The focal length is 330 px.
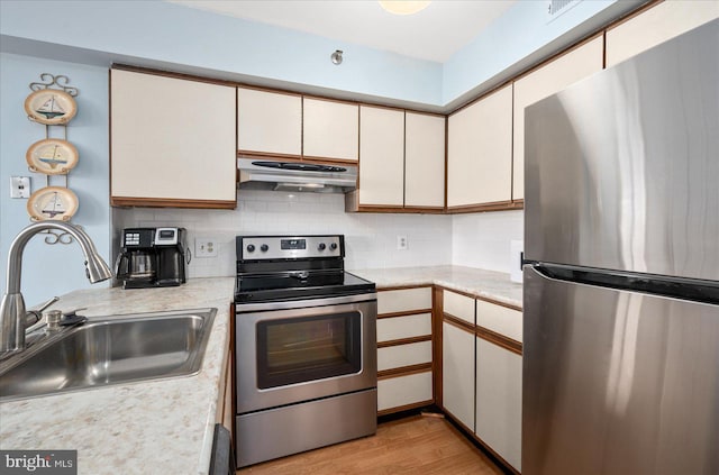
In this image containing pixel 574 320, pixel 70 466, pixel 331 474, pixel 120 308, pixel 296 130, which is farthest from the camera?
pixel 296 130

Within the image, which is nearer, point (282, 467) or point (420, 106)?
point (282, 467)

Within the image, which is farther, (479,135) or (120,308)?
(479,135)

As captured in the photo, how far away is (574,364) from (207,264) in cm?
211

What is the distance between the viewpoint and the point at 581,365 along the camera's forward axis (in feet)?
3.29

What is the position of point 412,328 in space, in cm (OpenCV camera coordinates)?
(34, 58, 212)

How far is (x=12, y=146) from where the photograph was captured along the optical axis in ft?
5.56

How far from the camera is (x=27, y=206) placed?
5.54 ft

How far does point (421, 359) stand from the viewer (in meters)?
2.16

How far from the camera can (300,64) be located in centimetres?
202

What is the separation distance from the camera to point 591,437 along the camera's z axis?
3.19 ft

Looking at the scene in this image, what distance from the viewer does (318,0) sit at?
1744mm

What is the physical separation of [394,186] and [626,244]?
5.36 feet

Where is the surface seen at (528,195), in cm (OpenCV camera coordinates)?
(61, -15, 120)

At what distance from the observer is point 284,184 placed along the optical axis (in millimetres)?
2115

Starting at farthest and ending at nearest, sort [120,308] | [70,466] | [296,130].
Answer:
[296,130] → [120,308] → [70,466]

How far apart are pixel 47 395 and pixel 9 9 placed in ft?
6.26

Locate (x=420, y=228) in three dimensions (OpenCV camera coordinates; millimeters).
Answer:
(526, -77, 2844)

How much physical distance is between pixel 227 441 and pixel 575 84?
4.34 feet

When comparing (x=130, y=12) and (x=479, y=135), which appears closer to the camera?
(x=130, y=12)

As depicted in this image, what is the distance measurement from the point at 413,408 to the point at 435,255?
4.06 ft

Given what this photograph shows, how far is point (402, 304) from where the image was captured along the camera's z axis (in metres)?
2.10

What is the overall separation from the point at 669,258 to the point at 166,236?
2144mm
